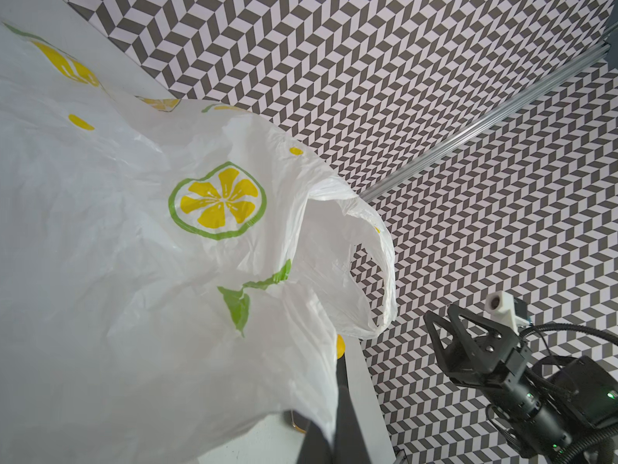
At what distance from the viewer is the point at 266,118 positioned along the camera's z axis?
63.2 centimetres

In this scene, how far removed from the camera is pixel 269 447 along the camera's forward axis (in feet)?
1.064

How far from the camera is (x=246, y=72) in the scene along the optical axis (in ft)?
1.789

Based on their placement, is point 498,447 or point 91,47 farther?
point 498,447

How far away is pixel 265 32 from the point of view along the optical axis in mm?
506

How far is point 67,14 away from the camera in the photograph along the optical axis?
40.2 centimetres

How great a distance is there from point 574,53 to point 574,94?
10.7 centimetres

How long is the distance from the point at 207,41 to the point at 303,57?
0.606 feet

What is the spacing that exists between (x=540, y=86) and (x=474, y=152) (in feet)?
0.778

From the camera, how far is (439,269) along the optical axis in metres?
0.796

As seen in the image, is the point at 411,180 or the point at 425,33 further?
the point at 411,180

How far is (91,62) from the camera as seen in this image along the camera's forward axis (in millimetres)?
401

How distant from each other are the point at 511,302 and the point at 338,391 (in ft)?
1.286

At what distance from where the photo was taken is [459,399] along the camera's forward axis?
0.658 metres

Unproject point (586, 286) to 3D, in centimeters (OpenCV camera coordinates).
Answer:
(67.9, 12.3, 60.7)

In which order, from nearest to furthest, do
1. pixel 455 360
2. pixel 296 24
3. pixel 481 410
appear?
1. pixel 455 360
2. pixel 296 24
3. pixel 481 410

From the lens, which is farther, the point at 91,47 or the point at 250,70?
the point at 250,70

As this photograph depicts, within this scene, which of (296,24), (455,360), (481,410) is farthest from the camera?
(481,410)

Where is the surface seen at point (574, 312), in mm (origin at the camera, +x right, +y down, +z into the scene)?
(648, 182, 601)

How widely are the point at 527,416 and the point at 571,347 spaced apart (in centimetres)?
46.2

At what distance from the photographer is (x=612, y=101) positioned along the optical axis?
0.701 meters

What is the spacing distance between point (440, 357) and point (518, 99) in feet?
2.792

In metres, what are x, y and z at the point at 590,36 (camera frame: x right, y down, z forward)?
(0.766, -0.500, 0.718)
